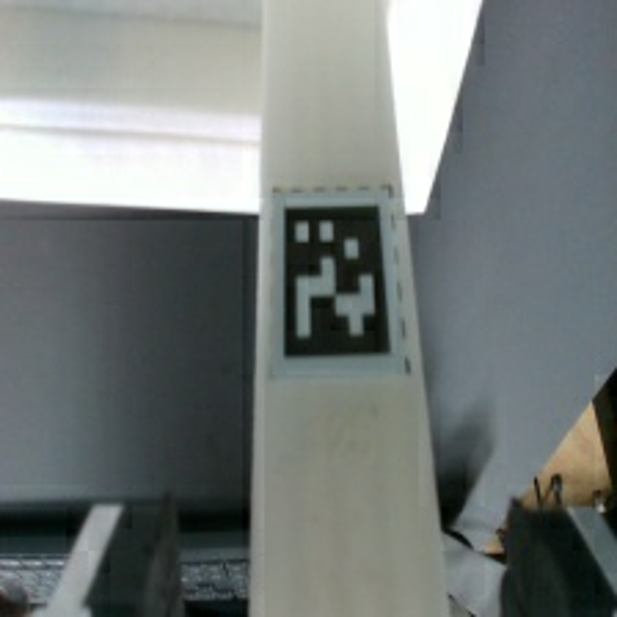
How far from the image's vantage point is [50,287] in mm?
241

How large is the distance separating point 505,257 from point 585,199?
40 millimetres

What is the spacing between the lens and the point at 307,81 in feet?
0.352

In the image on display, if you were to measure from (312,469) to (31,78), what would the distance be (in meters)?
0.129

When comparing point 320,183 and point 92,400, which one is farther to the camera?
point 92,400

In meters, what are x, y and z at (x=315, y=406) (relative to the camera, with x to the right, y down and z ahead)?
(0.000, 0.011, 0.081)

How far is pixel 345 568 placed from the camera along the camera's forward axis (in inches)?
2.89

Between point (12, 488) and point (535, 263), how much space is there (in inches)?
16.67

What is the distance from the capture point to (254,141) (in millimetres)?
154

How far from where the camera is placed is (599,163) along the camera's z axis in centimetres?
20.7

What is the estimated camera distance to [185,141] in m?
0.153

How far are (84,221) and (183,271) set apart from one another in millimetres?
49

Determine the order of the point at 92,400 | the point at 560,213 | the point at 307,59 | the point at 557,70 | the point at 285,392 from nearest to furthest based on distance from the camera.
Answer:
the point at 285,392 < the point at 307,59 < the point at 557,70 < the point at 560,213 < the point at 92,400

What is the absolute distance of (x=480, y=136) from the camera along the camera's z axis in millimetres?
196

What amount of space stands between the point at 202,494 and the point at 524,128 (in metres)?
0.318

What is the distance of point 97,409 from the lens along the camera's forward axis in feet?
1.028

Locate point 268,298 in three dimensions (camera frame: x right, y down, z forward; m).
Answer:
(-0.009, -0.001, 0.088)

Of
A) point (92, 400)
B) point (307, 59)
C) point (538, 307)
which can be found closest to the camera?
point (307, 59)

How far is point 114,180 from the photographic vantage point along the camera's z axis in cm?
16.1

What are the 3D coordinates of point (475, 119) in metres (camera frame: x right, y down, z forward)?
(0.071, -0.045, 0.192)

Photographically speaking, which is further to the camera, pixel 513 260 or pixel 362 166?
pixel 513 260

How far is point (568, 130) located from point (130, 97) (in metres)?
0.183

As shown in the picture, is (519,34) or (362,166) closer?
(362,166)
